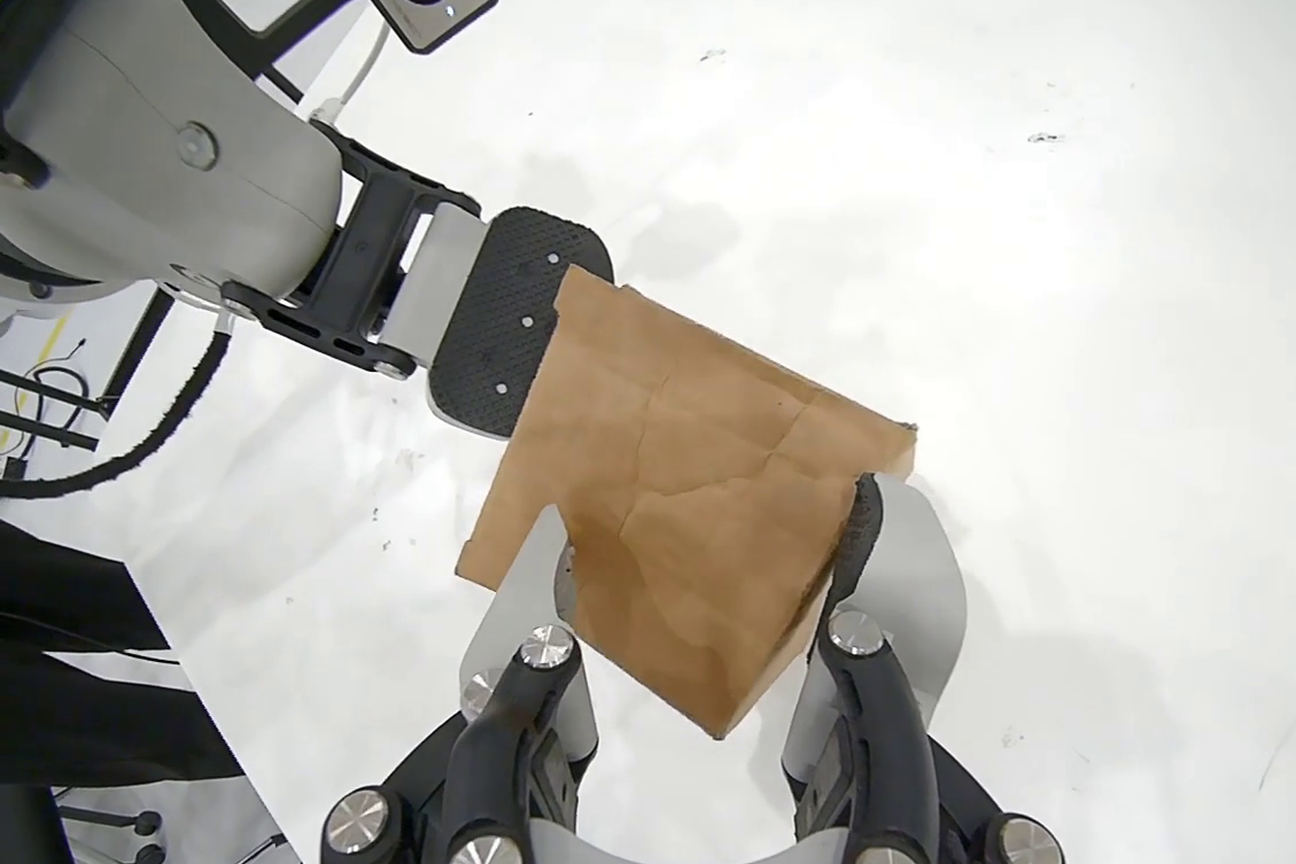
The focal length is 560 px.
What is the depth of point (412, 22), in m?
0.152
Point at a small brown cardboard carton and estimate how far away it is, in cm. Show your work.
Pixel: (691, 468)
Edge pixels: (601, 653), (748, 350)
Size in pixels = sqrt((748 - 601)**2 + (653 - 350)**2) = 337 px
True size ~ 7.4 cm
Distance = focal length * true size / size in pixels = 560 * 7.4 / 337 = 12.3 cm
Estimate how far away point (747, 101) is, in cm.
26.1
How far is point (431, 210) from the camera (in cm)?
13.3
